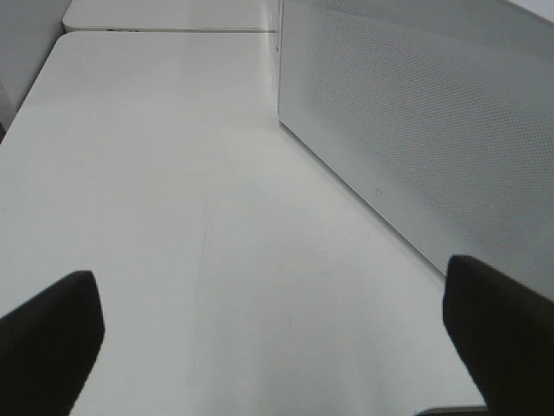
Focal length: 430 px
**If you stretched a string from point (198, 289) straight to the white perforated panel at (415, 130), how long would it be?
A. 0.236 meters B. 0.124 meters**
A

**If you stretched a string from point (243, 170) straight to point (54, 29), how long would it be?
A. 1.254 meters B. 0.425 meters C. 0.248 meters D. 0.730 meters**
B

**If you stretched a string from point (166, 399) straight to point (508, 49), how long would it be?
A. 0.095 meters B. 0.340 meters C. 0.180 meters D. 0.645 meters**
B

**If you stretched a string from point (454, 101) straight to point (145, 173), how long would it be?
A. 0.333 meters B. 0.230 meters C. 0.482 meters D. 0.698 meters**
A

**The white perforated panel at (415, 130) is how far from the camera?
A. 0.245 meters B. 0.718 meters C. 0.350 meters D. 0.502 meters**
C

